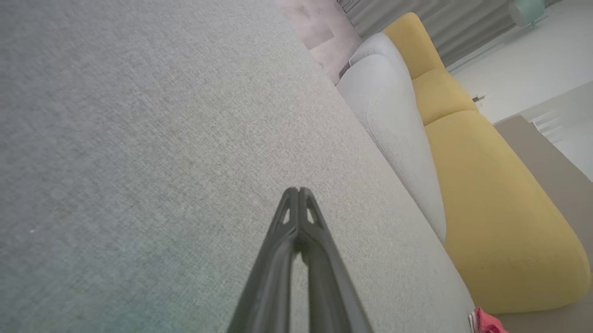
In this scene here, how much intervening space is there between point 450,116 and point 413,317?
1.573m

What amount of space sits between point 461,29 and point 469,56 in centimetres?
35.5

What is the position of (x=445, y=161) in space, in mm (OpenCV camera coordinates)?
(769, -74, 1146)

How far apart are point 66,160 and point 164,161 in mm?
42

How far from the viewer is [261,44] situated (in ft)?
0.807

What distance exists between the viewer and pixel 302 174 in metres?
0.205

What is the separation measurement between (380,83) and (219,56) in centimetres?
84.8

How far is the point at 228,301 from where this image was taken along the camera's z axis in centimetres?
12.7

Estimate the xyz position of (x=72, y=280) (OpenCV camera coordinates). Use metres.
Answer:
(-0.094, 0.044, 0.089)

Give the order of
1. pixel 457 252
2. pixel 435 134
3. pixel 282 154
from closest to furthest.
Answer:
pixel 282 154, pixel 457 252, pixel 435 134

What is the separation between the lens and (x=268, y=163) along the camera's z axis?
0.181 meters

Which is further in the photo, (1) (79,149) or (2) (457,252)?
(2) (457,252)

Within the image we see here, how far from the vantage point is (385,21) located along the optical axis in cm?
298.3

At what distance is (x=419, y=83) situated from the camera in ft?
7.381

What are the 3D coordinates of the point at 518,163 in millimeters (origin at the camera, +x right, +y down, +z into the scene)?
(936, -55, 912)

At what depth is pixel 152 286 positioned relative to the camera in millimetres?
106

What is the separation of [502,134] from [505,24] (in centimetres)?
228.1

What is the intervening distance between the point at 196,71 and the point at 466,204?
1.049 m

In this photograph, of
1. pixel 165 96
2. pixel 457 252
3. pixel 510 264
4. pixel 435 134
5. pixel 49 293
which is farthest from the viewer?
pixel 435 134

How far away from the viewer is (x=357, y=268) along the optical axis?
212mm

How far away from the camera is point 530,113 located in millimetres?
1460

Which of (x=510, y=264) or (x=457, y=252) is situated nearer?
(x=510, y=264)

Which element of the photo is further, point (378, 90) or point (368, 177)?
point (378, 90)
